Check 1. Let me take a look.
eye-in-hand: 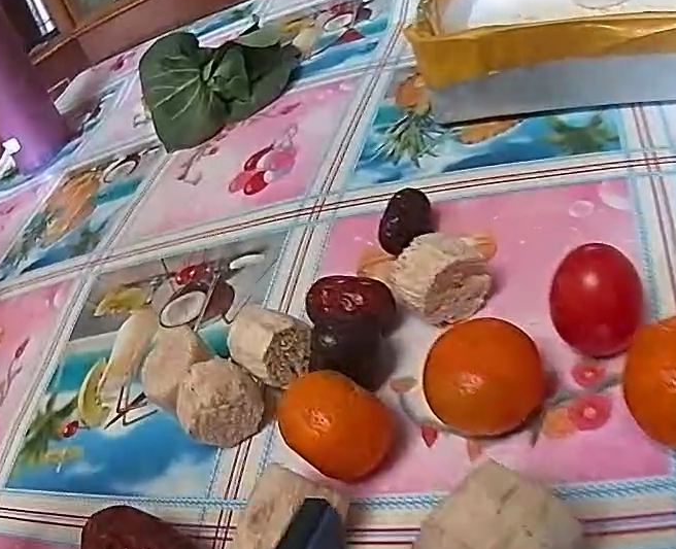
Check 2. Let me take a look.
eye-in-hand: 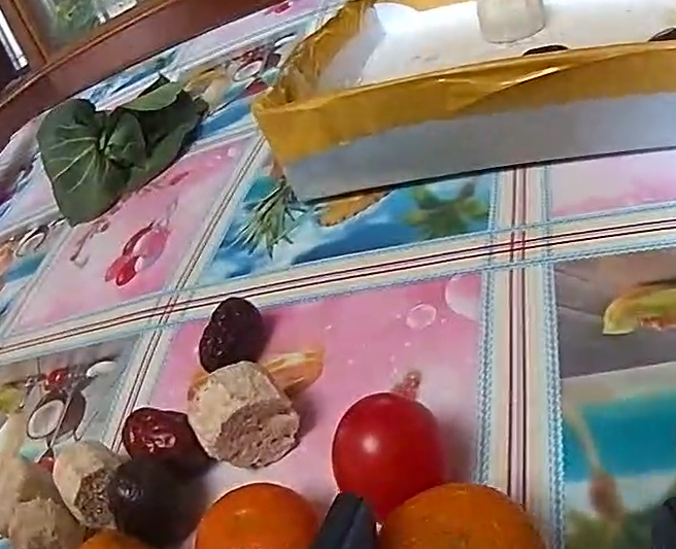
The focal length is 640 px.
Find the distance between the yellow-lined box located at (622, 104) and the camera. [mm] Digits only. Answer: 200
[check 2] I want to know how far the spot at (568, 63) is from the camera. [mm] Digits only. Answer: 193
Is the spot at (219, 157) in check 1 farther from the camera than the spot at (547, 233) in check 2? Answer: yes
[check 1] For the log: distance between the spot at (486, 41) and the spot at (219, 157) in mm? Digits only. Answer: 183
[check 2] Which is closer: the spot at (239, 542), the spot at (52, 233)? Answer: spot at (239, 542)
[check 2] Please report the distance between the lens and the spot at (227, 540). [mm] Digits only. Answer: 139
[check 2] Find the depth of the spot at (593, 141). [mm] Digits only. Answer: 216
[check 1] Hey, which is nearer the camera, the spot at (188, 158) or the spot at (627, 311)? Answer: spot at (627, 311)
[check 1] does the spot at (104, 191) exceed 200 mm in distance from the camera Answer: yes
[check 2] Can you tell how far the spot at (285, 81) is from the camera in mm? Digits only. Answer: 278
